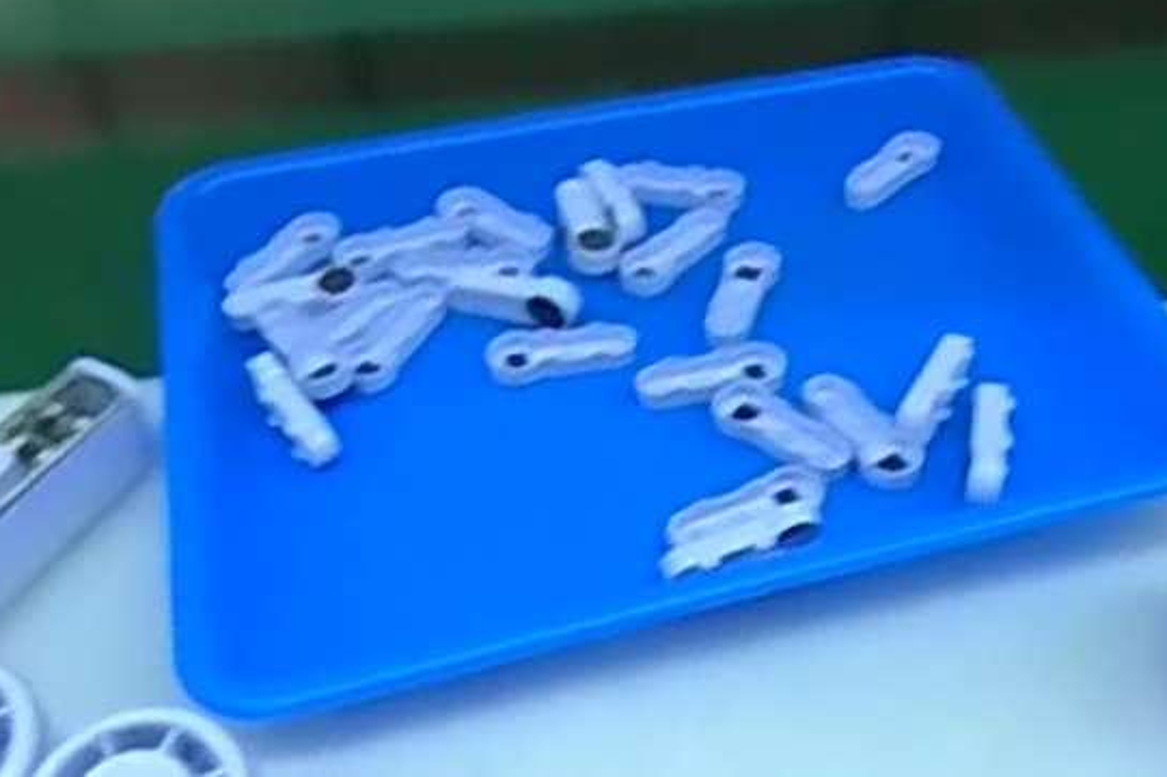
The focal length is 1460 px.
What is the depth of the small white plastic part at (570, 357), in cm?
51.8
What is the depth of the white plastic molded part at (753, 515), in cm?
45.6
